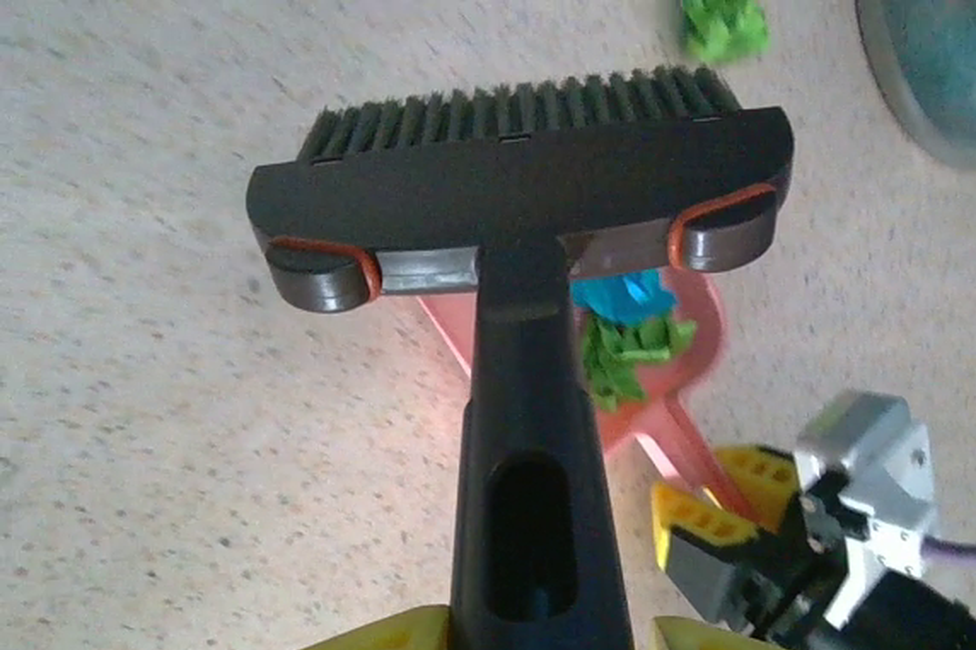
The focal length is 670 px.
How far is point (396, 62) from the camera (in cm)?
29.9
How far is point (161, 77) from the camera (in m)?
0.258
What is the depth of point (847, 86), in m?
0.427
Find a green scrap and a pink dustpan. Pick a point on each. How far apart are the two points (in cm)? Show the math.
Green scrap: at (726, 29), depth ≈ 34.1 cm
Pink dustpan: at (666, 430), depth ≈ 33.9 cm
Gap across the image ≈ 21.0 cm
Depth gap = 34.1 - 33.9 = 0.2 cm
Total distance = √(gap across the image² + depth gap²) = √(21.0² + 0.2²) = 21.0 cm
